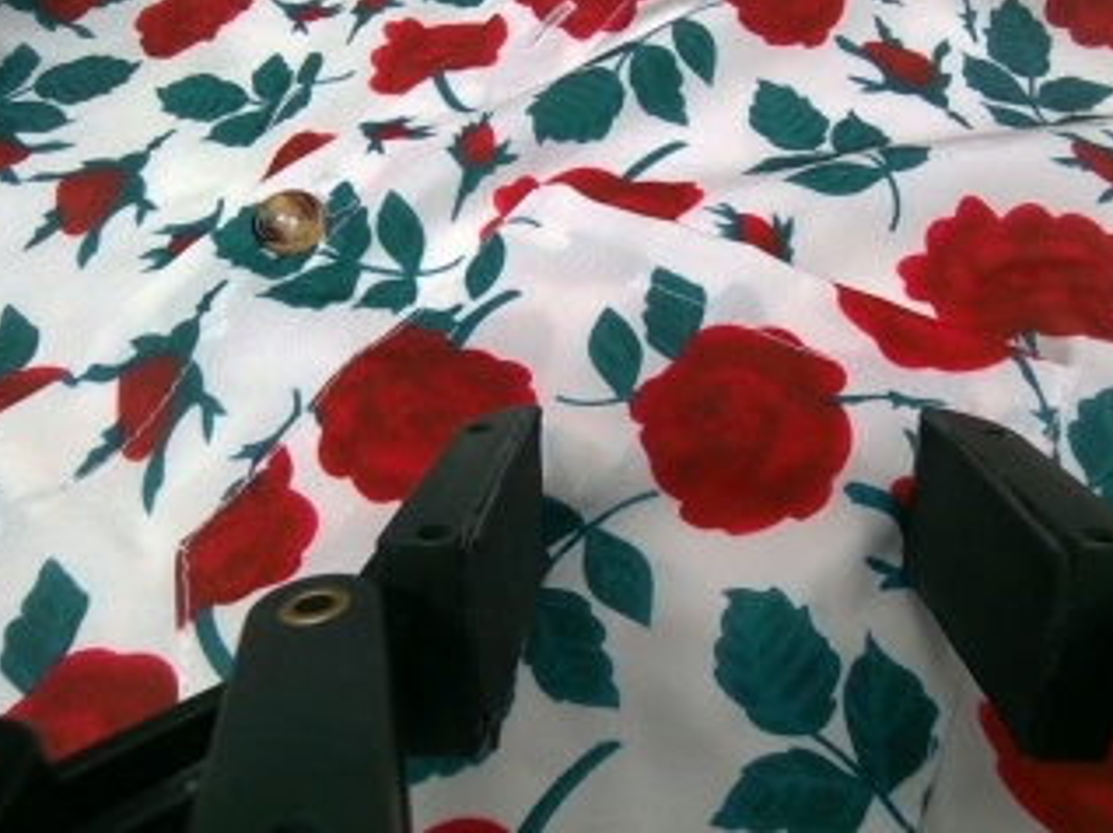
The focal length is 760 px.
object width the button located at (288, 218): 1.2 centimeters.
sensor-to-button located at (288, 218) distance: 13.5 centimeters.
